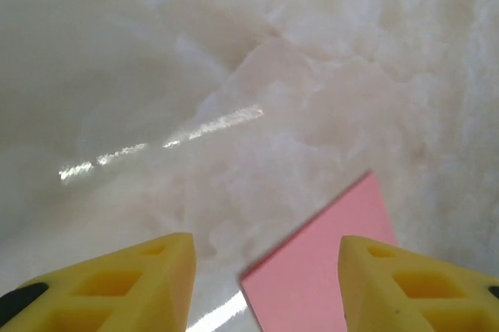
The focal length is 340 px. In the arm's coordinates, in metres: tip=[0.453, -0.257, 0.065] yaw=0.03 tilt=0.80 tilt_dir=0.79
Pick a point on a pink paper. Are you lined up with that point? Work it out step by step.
Pink paper: pixel (292, 290)
Where the gripper would land if lowered vertically: (194, 220)
Gap right in the image ≈ 0.049 m
Gap up in the image ≈ -0.037 m
Image right, in the arm's axes = (cos(yaw), sin(yaw)) = (cos(0.03), sin(0.03)) = (1.000, 0.030)
Image up, in the arm's axes = (-sin(yaw), cos(yaw)) = (-0.030, 1.000)
Move = gap right × image right + gap up × image up = 0.049 × (1.000, 0.030) + (-0.037) × (-0.030, 1.000) = (0.050, -0.036) m
Goal = tip + move = (0.453, -0.257) + (0.050, -0.036) = (0.503, -0.293) m
Distance to move = √(0.050² + (-0.036)²) = 0.062 m
Lined up (within 0.02 m)? 0.062 ≥ 0.02, so no
